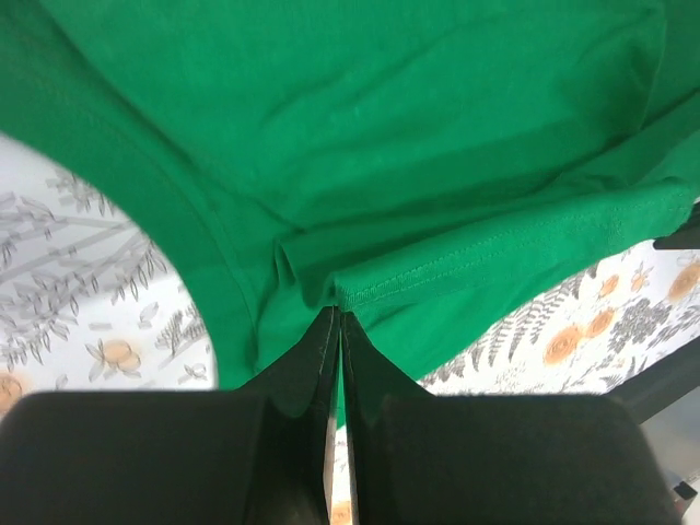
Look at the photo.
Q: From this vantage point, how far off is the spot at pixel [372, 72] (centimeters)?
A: 15.8 centimeters
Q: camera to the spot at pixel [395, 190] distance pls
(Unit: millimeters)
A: 190 millimeters
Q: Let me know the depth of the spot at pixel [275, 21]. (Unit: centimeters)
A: 13.5 centimeters
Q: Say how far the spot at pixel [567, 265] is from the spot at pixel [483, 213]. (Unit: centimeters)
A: 9.6 centimeters
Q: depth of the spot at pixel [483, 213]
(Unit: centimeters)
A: 19.9 centimeters
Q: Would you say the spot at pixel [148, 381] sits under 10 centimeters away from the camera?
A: no
